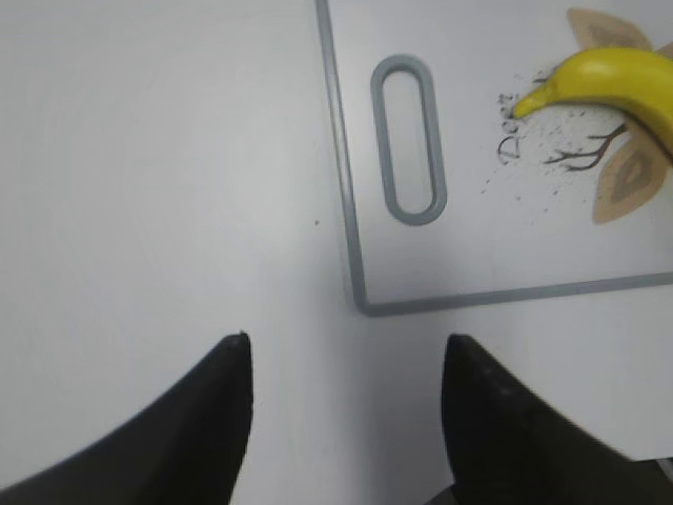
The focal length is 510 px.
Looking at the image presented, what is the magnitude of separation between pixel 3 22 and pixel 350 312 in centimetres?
28.8

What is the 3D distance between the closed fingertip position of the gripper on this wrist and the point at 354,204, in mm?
220

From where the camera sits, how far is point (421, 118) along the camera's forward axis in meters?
0.332

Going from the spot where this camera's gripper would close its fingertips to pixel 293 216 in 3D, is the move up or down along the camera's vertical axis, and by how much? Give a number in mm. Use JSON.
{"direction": "up", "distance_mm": 46}

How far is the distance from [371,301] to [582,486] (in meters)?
0.273

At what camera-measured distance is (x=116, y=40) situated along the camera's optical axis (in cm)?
33.1

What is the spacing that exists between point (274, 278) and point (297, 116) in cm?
10.7

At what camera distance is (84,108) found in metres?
0.332

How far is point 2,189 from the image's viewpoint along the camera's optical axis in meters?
0.332

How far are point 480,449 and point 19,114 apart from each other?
1.145ft

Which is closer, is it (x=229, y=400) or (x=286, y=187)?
(x=229, y=400)

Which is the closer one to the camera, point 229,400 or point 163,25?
point 229,400

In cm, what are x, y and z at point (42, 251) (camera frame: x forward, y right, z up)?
(33.5, -19.1, -0.9)

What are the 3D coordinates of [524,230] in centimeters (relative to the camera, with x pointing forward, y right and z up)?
(33.6, 11.9, 0.4)

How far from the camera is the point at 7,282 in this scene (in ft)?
1.099

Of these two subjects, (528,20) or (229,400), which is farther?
(528,20)

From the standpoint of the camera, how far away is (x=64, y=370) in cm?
33.9

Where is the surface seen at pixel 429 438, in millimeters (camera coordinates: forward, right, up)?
(347, 60, -134)

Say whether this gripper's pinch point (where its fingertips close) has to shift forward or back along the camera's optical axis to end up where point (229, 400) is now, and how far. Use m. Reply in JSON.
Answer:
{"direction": "back", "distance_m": 0.023}

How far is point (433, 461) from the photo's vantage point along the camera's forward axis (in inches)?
13.68

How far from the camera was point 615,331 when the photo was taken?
0.346 metres

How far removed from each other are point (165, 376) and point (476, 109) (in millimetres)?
266

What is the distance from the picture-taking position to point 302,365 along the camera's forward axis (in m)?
0.343

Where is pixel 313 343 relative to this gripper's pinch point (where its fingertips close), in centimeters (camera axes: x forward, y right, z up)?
(22.2, -2.0, -3.8)

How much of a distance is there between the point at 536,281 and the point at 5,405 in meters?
0.356
